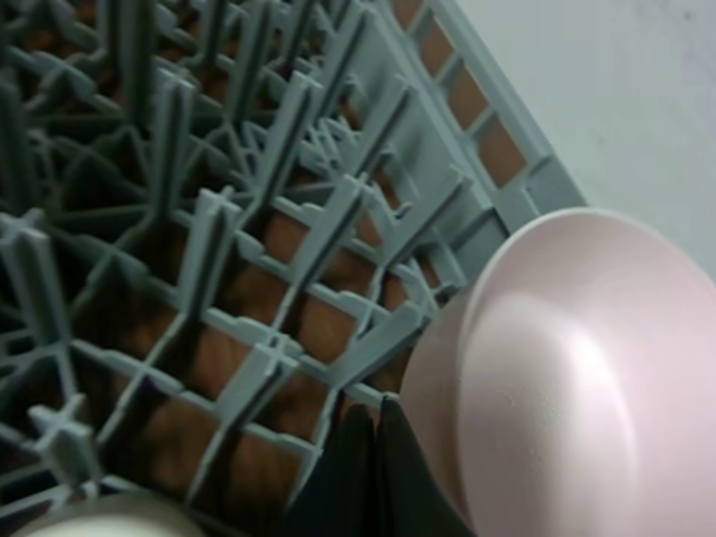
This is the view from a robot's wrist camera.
Q: How far do you reckon the surface at (345, 64) is from the surface at (55, 221)?
A. 16.8 cm
B. 7.9 cm
A: A. 16.8 cm
Q: i need the depth for the surface at (303, 321)
A. 24.7 cm
B. 13.0 cm
A: A. 24.7 cm
Q: What is the distance between the camera and the surface at (212, 342)?
A. 22.4 cm
B. 14.0 cm
A: A. 22.4 cm
